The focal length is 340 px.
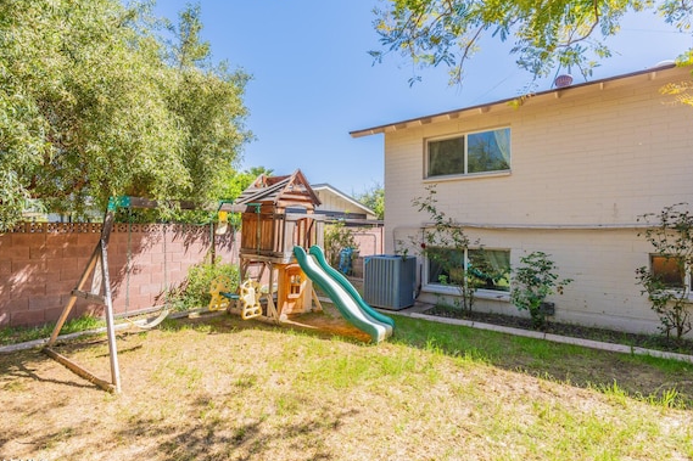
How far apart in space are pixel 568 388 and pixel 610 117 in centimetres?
476

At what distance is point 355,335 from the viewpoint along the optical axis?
5.70 m

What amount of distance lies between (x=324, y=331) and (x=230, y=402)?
2.55m

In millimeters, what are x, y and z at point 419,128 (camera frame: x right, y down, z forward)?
(1717, -2394, 7899)

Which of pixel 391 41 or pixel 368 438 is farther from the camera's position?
pixel 391 41

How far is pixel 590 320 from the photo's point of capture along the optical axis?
603 cm

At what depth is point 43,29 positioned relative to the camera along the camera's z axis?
3.57 m

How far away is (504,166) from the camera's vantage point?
6952mm

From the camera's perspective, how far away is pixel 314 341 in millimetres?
5443

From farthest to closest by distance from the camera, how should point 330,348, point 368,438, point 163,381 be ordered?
1. point 330,348
2. point 163,381
3. point 368,438

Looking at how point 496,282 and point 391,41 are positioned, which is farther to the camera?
point 496,282

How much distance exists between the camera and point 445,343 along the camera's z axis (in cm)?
529

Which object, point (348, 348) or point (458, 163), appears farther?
point (458, 163)

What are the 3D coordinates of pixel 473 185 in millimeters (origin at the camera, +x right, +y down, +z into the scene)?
(2738, -971, 7269)

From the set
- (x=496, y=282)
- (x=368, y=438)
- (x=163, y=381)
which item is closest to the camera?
(x=368, y=438)

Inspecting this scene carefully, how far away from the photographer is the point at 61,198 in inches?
204

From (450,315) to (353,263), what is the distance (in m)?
5.29

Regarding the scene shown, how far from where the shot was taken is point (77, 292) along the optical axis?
4500 millimetres

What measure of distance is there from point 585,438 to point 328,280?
4224mm

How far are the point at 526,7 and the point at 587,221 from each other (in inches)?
153

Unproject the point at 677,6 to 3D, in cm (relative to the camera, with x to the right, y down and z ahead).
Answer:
(416, -281, 419)

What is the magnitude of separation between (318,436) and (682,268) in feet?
19.1

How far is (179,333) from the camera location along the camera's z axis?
5.77 m
